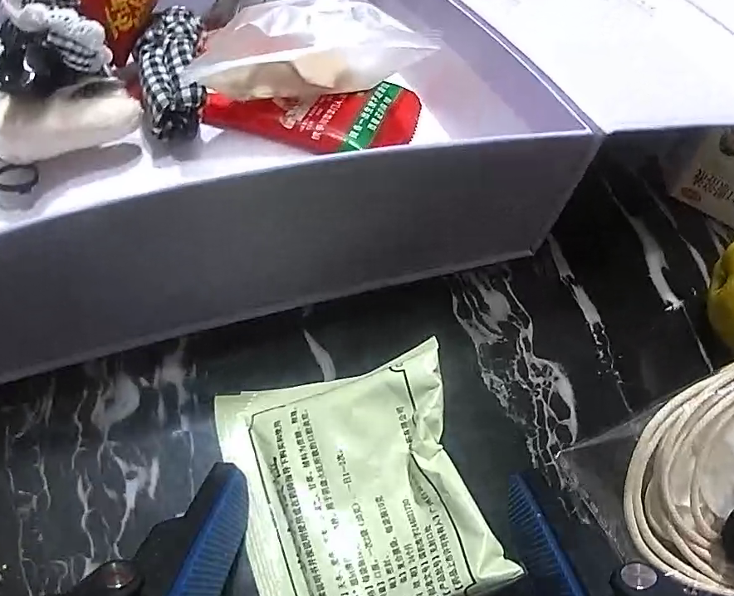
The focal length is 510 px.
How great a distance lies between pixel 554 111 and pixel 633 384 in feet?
0.32

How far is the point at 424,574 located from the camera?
0.341 ft

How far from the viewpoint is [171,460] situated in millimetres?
122

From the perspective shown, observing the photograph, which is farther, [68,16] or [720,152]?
[720,152]

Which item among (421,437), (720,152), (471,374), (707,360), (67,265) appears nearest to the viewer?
(67,265)

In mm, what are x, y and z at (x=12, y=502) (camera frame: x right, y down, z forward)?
(-97, 53, 105)

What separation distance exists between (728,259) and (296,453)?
17.2cm

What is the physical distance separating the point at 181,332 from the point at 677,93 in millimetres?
196

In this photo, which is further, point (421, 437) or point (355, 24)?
point (355, 24)

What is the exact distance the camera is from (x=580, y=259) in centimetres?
19.0

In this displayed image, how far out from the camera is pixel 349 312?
0.515 feet

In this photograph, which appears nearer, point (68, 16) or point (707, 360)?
point (68, 16)

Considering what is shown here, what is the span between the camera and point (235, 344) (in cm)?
14.5

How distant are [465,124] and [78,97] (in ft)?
0.50

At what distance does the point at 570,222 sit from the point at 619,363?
0.221 ft

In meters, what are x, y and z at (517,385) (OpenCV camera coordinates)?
(0.047, 0.027, 0.151)

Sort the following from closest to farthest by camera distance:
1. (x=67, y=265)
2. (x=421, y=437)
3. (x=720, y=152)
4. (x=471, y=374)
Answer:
1. (x=67, y=265)
2. (x=421, y=437)
3. (x=471, y=374)
4. (x=720, y=152)

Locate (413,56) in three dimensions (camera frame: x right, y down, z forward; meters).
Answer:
(0.017, -0.090, 0.174)

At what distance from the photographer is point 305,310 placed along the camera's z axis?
155mm

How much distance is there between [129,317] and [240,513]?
0.194 ft

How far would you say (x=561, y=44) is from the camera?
16.6 cm

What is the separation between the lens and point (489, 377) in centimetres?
15.2

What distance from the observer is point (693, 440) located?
11.3 centimetres
